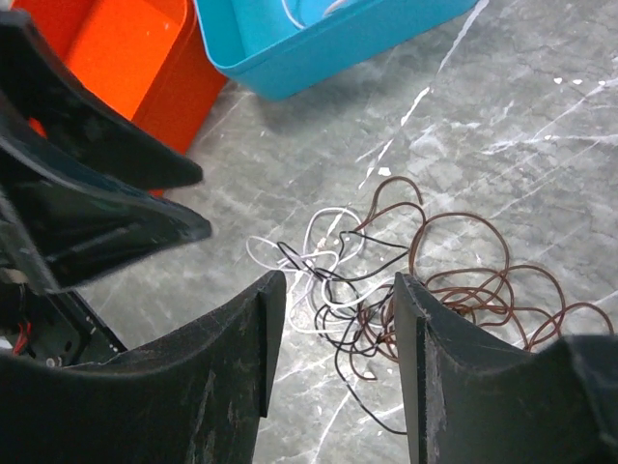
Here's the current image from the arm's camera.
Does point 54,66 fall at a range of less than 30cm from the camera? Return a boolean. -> True
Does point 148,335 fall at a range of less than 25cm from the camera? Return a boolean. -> False
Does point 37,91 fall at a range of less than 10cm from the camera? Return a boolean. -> False
